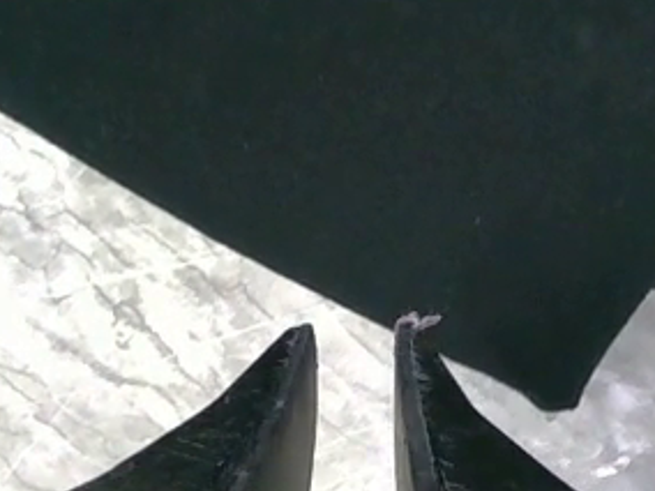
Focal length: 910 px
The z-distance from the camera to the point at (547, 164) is 195 mm.
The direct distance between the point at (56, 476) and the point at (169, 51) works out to 132 mm.
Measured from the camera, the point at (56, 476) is 265 mm away.
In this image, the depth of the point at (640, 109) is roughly 188 mm.
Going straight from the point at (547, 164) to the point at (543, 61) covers 22 mm.
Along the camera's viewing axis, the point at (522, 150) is 195 mm out.
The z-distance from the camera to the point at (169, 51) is 203 mm.
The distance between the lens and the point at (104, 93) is 209 mm.
